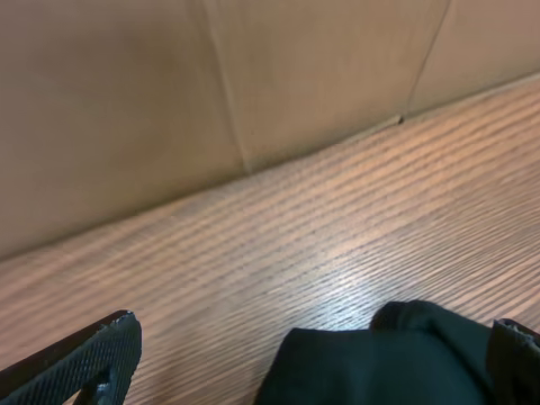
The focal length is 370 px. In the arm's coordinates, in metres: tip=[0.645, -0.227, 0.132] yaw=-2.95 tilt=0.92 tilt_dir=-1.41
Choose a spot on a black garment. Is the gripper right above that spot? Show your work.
Black garment: pixel (411, 361)
Where the gripper would land: (302, 358)
Error right in the picture: about 0.056 m
Error up in the picture: about -0.001 m
Picture right, in the arm's axes = (cos(yaw), sin(yaw)) = (cos(-2.95), sin(-2.95)) = (-0.982, -0.190)
Picture up, in the arm's axes = (-sin(yaw), cos(yaw)) = (0.190, -0.982)
Move = error right * picture right + error up * picture up = 0.056 * (-0.982, -0.190) + (-0.001) * (0.190, -0.982) = (-0.055, -0.010) m
Target = tip + move = (0.645, -0.227) + (-0.055, -0.010) = (0.590, -0.237) m
Distance to move = sqrt((-0.055)^2 + (-0.010)^2) = 0.056 m
Lined up (within 0.02 m)? 0.056 >= 0.02, so no
